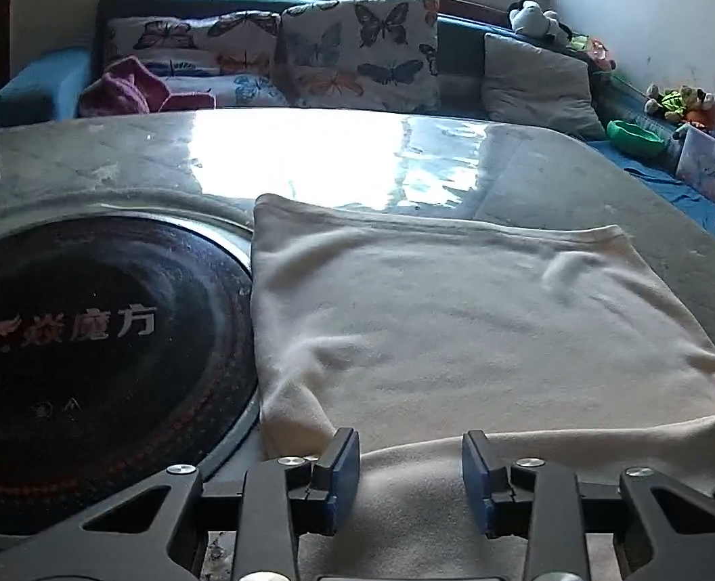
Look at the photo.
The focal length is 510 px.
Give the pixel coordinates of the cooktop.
(49,364)

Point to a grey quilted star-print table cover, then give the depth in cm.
not found

